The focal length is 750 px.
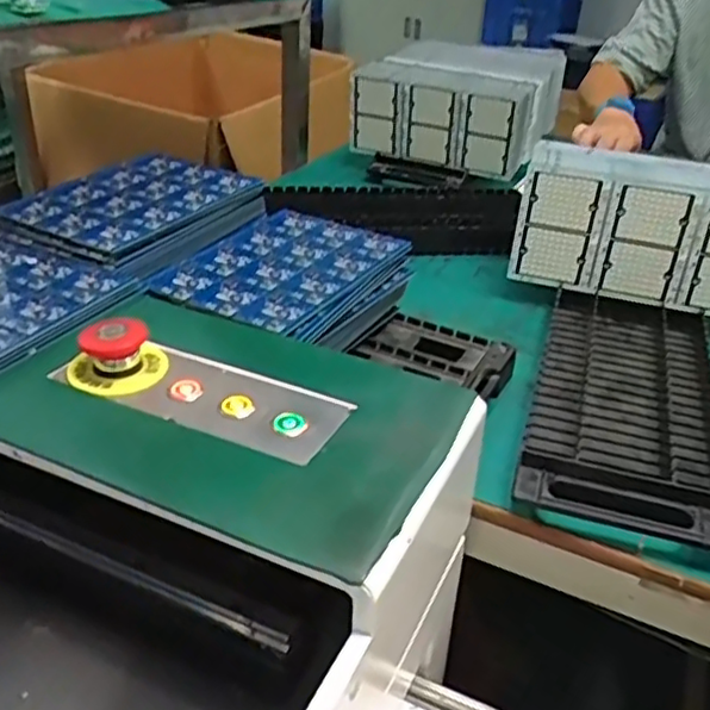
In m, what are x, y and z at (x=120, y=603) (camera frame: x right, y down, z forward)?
(-0.125, 0.133, 0.398)

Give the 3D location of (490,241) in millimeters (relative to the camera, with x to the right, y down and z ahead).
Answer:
(159, -134, 878)

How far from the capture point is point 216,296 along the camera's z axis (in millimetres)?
558

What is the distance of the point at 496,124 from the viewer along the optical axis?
3.431 feet

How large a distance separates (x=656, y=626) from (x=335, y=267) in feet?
1.148

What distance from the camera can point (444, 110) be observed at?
1.048 meters

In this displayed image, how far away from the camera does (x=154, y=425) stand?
40.4cm

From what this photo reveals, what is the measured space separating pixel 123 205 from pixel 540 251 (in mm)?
404

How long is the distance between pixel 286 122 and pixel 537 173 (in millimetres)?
545

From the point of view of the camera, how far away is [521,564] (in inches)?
20.40

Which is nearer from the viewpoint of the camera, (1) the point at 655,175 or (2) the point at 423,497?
(2) the point at 423,497

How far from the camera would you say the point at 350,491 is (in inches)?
14.50

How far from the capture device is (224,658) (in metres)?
0.378

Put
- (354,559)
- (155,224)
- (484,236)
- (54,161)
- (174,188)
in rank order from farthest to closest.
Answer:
(54,161), (484,236), (174,188), (155,224), (354,559)

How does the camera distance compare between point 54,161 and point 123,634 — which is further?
point 54,161

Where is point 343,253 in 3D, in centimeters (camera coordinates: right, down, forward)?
(-1.0, -8.6, 63.3)

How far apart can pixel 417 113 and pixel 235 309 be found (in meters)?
0.652

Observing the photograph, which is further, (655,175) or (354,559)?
(655,175)

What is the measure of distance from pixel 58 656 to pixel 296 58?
924 millimetres

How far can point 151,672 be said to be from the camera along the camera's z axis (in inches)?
15.30

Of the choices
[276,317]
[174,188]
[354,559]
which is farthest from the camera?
[174,188]

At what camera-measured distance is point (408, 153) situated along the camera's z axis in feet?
3.724

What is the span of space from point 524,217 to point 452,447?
399mm
